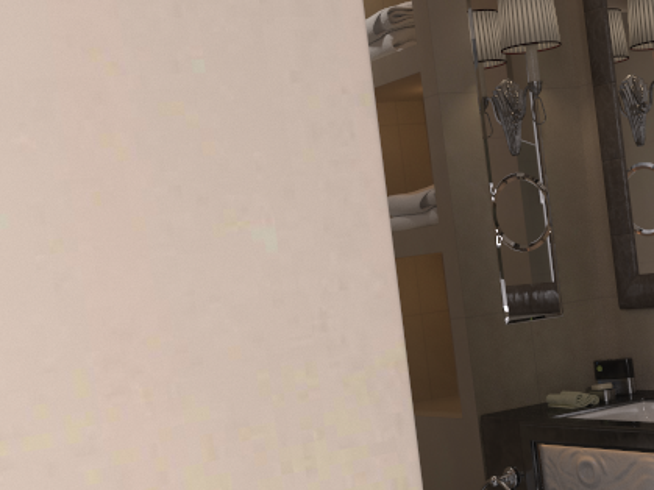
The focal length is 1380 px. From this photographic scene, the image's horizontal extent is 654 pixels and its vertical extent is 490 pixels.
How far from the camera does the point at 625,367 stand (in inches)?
155

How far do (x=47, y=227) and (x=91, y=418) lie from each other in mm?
79

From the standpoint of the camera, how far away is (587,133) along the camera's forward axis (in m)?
4.14

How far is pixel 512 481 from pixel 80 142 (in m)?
3.32

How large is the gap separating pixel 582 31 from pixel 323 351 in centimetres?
364

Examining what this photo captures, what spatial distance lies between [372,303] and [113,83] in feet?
0.49

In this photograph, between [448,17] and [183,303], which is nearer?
[183,303]

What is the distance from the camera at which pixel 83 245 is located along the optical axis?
0.57 m

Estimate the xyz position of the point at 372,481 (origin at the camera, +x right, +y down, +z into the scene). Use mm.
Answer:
(20, 106, 620)

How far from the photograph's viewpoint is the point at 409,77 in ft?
13.4

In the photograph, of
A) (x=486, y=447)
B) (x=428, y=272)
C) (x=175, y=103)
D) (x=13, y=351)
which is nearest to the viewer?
(x=13, y=351)

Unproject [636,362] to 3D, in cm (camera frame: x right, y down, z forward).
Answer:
(91, 35, 403)

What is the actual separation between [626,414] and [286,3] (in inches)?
131

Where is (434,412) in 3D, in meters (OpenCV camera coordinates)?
(0.33, 0.52, 4.24)

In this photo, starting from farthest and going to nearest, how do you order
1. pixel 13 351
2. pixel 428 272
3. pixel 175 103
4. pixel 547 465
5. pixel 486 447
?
pixel 428 272 > pixel 486 447 > pixel 547 465 > pixel 175 103 > pixel 13 351

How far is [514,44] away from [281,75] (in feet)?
10.9

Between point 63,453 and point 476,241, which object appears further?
point 476,241

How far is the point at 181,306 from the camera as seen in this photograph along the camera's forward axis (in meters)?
0.59

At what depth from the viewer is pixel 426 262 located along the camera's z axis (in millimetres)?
4675

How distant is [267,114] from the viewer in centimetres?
61

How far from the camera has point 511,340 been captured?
399cm

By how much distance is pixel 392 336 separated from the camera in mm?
631

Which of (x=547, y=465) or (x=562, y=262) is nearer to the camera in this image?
(x=547, y=465)
